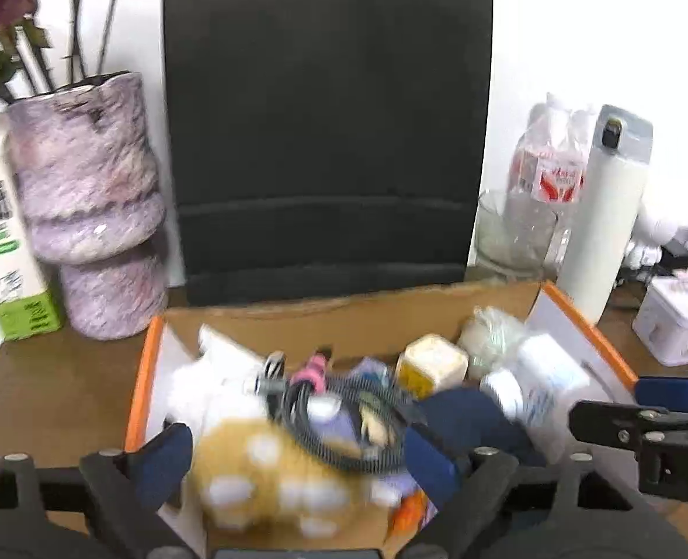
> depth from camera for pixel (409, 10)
27.8 cm
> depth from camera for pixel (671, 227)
46.6 cm
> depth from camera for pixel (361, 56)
29.4 cm
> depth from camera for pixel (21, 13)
17.8 cm
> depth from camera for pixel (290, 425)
22.7 cm
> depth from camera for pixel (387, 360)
34.8 cm
